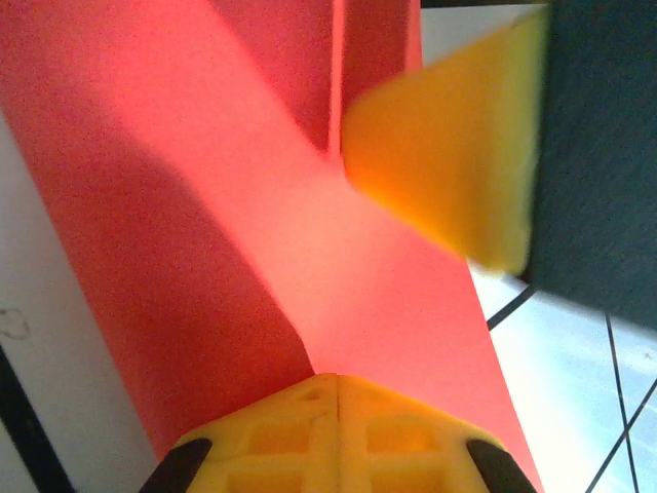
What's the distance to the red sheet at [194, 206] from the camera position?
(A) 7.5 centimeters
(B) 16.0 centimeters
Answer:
A
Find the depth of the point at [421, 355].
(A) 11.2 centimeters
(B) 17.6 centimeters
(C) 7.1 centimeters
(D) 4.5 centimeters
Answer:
A
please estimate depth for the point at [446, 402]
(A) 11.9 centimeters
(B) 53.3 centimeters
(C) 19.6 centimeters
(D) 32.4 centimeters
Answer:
A
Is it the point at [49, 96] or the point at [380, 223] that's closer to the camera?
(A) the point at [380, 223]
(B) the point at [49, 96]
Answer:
B
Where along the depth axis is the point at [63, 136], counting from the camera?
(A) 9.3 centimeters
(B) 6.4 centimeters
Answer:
B
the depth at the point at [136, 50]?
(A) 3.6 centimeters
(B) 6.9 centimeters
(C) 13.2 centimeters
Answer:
B
